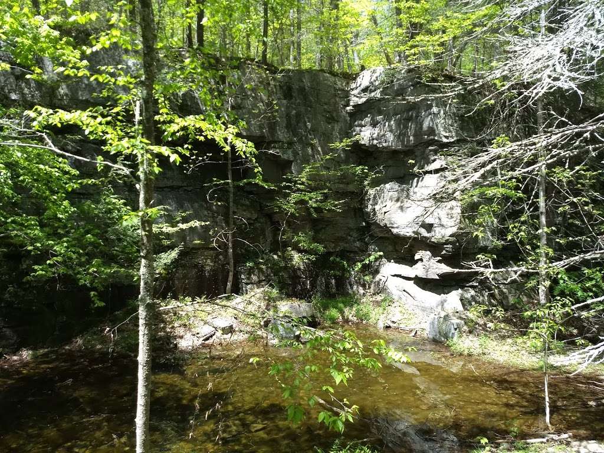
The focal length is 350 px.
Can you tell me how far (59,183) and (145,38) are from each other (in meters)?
4.76

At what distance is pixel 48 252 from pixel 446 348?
10.3 m

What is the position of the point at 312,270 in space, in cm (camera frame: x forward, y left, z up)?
(1356, -40, -172)

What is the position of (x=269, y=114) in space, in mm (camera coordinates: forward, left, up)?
(12055, 1119, 3890)

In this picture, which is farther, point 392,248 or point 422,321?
point 392,248

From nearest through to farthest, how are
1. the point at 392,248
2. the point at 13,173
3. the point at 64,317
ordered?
the point at 13,173
the point at 64,317
the point at 392,248

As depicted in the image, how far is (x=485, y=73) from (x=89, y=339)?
10.7 meters

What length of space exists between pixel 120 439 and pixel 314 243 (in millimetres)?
8858

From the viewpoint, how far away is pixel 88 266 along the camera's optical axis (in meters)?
7.00

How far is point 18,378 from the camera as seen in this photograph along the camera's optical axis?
6949mm

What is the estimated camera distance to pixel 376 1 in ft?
47.0

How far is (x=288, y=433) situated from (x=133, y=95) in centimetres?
514

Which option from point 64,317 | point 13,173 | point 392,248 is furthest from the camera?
point 392,248

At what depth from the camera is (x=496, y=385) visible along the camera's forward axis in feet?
23.0

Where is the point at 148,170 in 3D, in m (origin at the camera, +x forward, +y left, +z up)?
(2.85, 1.26, 0.46)

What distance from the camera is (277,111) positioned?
40.5 feet

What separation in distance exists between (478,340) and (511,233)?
3.75 meters

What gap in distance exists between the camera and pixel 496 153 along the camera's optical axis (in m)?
4.02

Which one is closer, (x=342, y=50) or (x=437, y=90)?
(x=437, y=90)

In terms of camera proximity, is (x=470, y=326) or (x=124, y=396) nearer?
(x=124, y=396)

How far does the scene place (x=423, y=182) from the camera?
11.8 metres

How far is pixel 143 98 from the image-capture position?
9.63ft

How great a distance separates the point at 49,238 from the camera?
6512 mm
